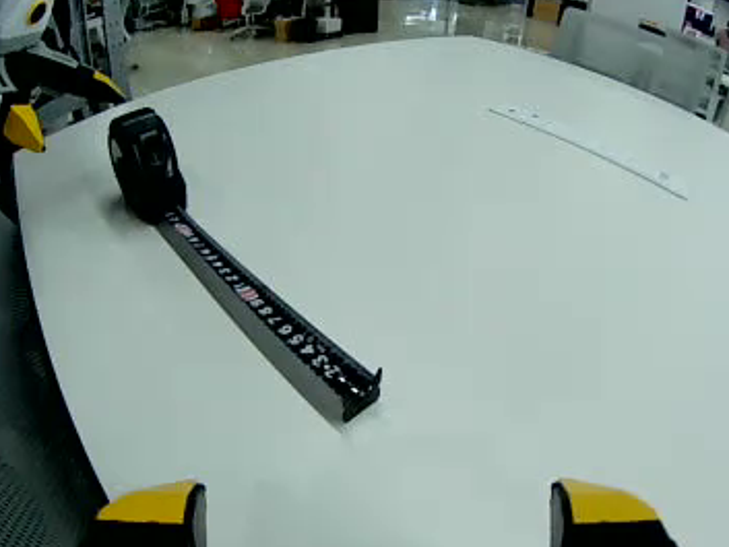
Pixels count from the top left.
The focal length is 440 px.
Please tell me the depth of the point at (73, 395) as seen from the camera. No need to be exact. 21 centimetres or so.
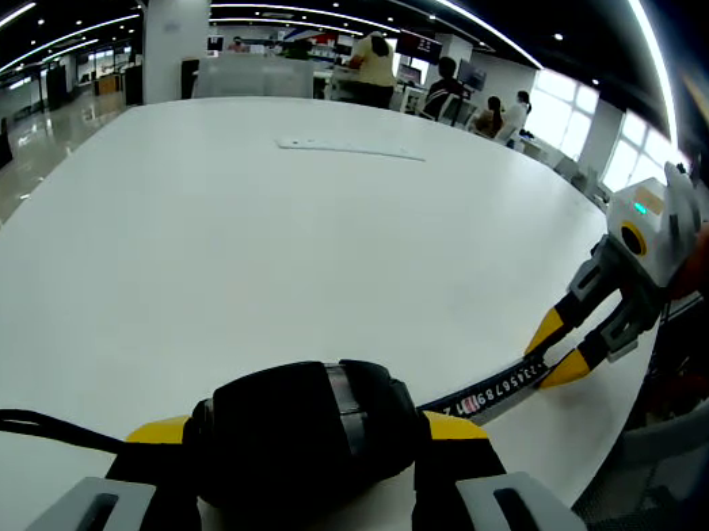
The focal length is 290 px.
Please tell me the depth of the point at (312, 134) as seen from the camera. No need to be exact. 54 centimetres or so.
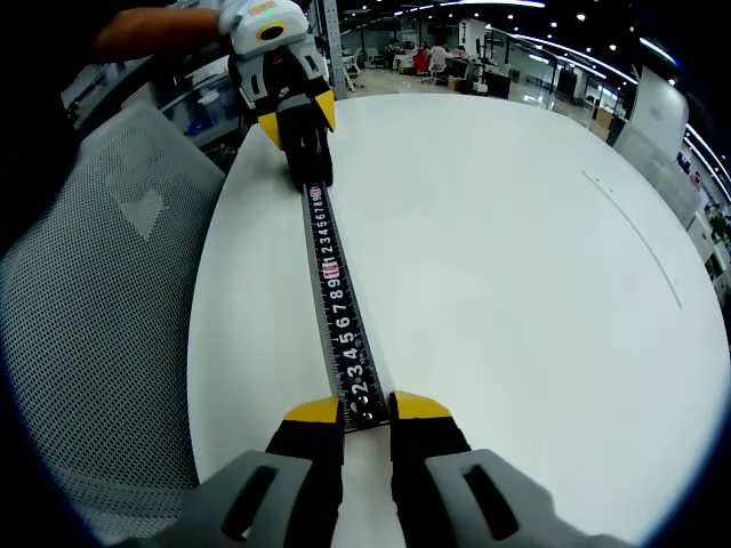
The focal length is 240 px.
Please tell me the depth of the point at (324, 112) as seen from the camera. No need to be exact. 21 centimetres or so.
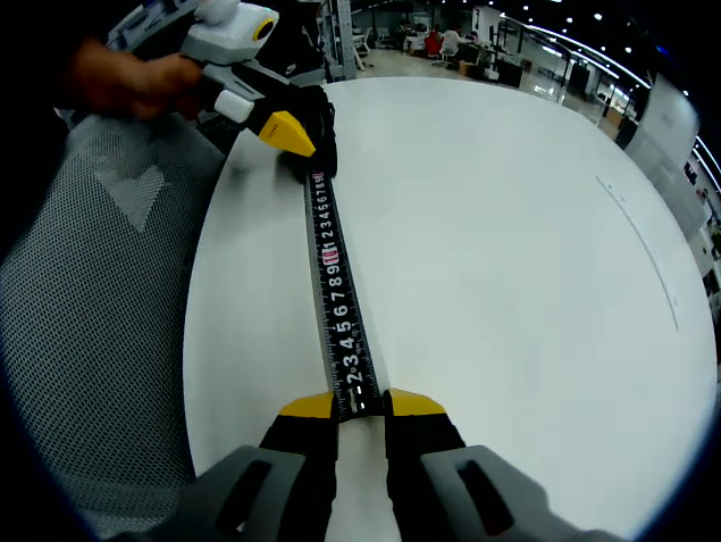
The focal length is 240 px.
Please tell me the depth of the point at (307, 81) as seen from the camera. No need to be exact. 77 centimetres or so.
